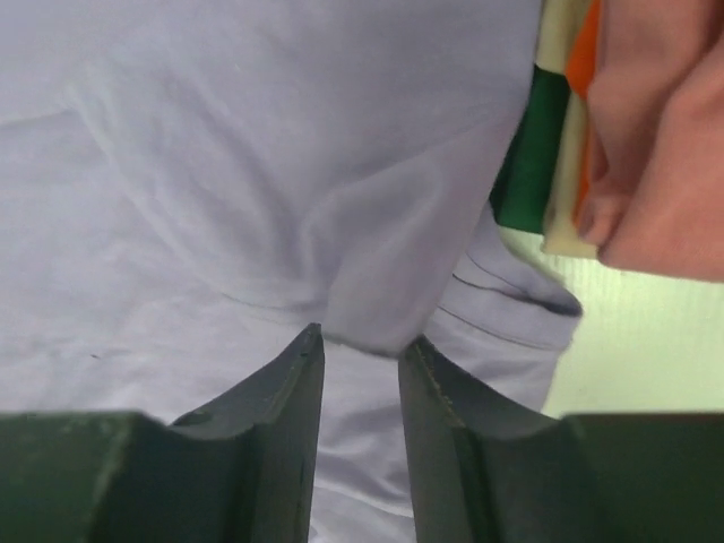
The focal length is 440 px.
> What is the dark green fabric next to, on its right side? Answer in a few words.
Cream or pale yellow fabric
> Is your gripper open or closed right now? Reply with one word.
Open
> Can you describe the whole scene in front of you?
A large piece of greyish-lavender fabric lies across a pale surface, with part of it raised in a fold between my two dark gripper fingers. At the upper right are more fabrics in salmon pink, orange, cream and dark green.
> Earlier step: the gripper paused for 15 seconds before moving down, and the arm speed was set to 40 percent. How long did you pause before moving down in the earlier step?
I paused for 15 seconds before moving down.
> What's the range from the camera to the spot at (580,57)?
~0.127 m
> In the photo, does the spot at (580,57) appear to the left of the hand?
no
